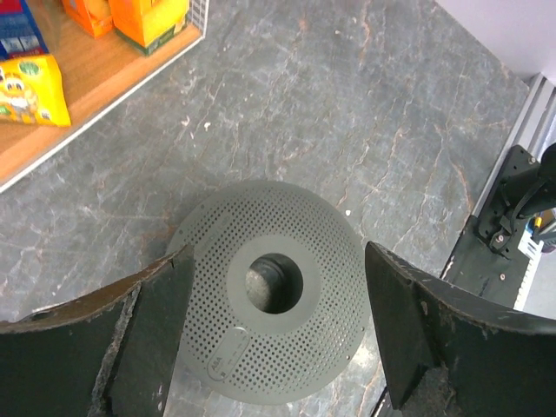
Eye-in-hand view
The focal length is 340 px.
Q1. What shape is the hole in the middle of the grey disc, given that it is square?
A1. It's round, not square.

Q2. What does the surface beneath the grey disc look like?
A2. It is a grey, mottled surface scattered with small light and reddish specks.

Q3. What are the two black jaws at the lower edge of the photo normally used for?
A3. They are used for gripping and holding objects.

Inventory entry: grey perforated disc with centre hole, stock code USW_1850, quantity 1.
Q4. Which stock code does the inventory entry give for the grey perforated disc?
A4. The stock code given is USW_1850.

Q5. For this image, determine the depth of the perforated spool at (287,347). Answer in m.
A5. 0.296

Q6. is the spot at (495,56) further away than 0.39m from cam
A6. yes

